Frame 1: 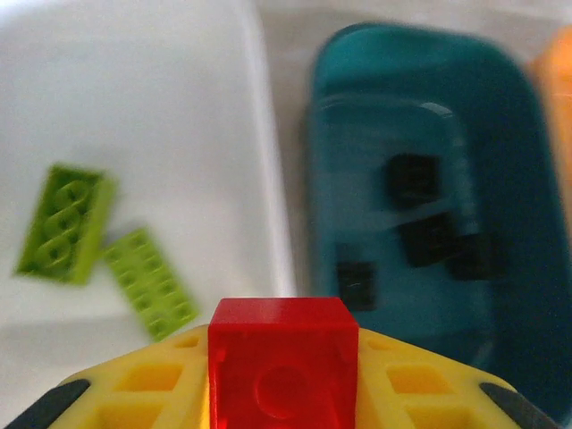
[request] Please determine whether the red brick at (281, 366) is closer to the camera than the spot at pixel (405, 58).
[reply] yep
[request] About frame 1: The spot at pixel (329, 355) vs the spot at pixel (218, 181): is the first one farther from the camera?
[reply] nope
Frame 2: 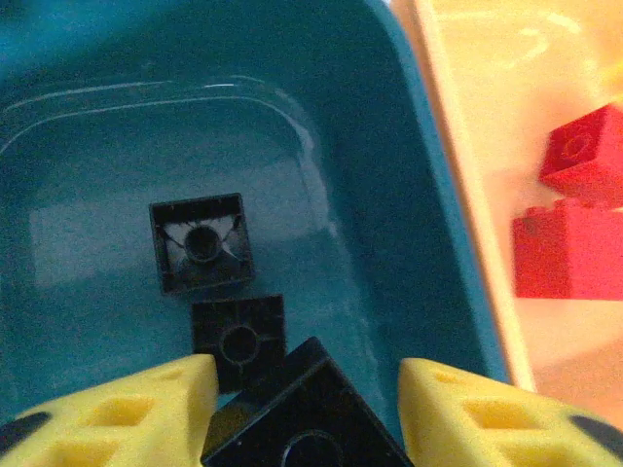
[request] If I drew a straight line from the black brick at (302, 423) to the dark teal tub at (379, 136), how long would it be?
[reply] 94 mm
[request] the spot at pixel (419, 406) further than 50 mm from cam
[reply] yep
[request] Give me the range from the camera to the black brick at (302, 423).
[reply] 85 mm
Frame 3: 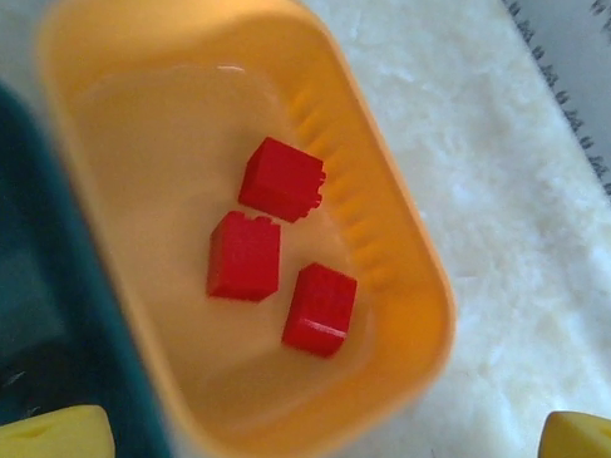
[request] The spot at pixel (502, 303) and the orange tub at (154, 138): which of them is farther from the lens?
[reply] the spot at pixel (502, 303)
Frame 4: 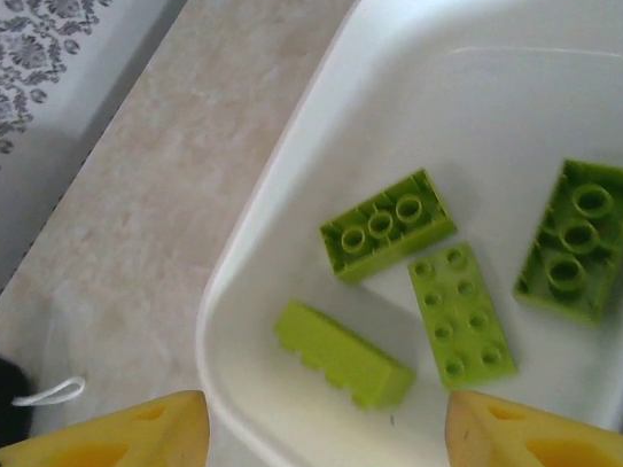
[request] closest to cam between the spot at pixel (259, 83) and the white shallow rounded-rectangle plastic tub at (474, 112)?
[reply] the white shallow rounded-rectangle plastic tub at (474, 112)
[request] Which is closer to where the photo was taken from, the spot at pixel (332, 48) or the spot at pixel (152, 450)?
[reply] the spot at pixel (152, 450)
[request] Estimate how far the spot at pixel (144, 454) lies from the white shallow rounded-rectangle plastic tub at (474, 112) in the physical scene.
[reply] 234 mm
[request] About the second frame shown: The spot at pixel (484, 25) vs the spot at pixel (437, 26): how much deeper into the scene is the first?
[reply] 78 mm
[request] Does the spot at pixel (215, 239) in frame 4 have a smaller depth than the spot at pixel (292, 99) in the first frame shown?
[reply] nope
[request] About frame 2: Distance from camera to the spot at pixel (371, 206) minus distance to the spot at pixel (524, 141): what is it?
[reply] -50 mm
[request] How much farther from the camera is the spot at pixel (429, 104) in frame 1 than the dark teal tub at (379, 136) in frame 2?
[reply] 146 mm
